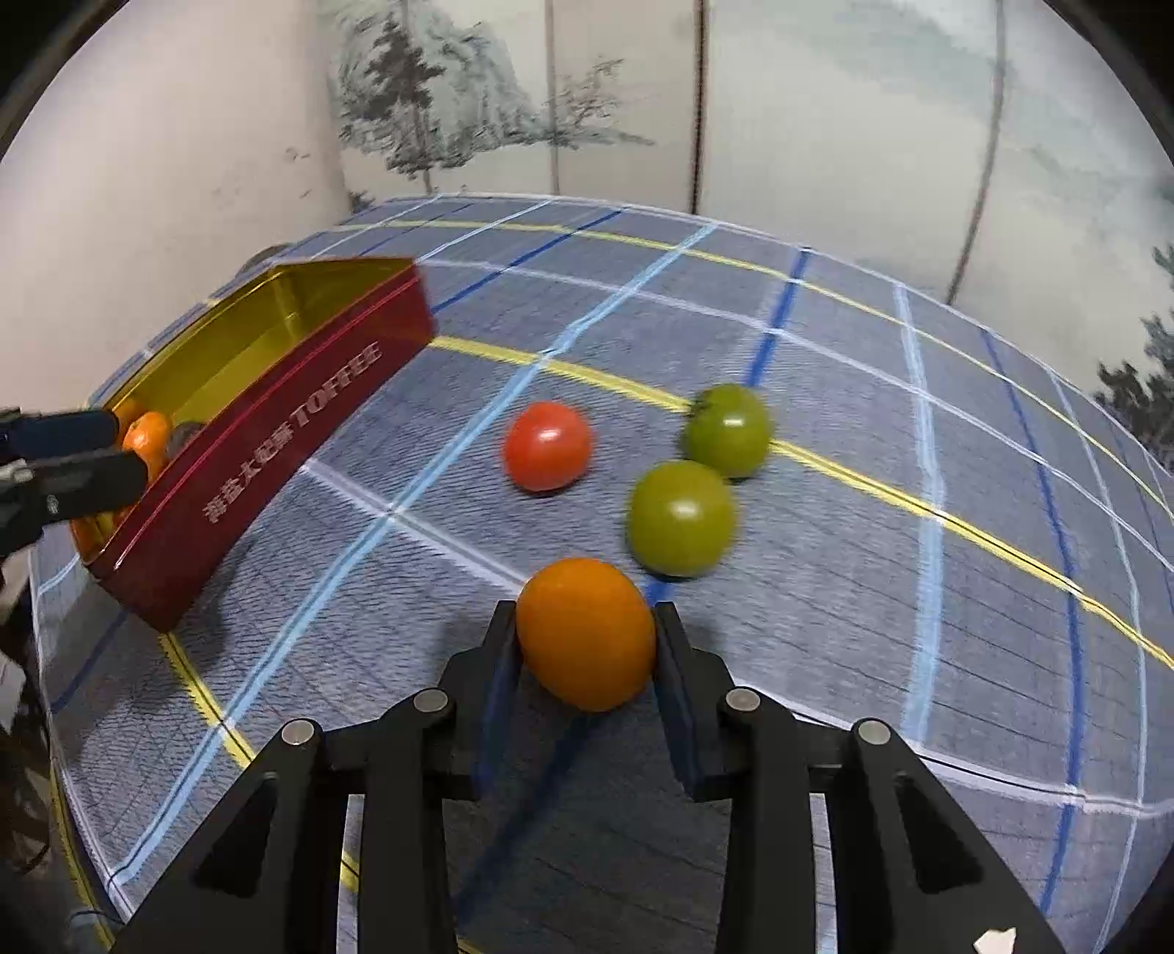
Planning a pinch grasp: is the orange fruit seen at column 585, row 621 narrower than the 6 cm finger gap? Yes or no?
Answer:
Yes.
